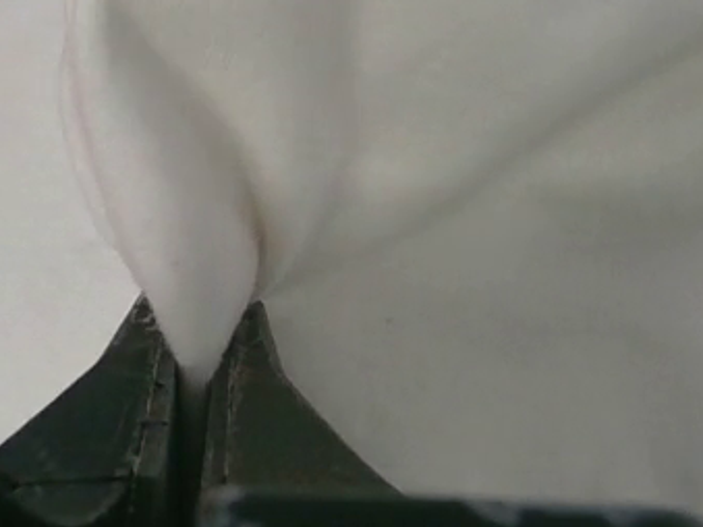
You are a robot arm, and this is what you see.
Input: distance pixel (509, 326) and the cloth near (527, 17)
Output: 6.4 centimeters
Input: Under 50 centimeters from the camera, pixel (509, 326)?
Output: Yes
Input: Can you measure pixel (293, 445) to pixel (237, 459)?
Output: 0.7 centimeters
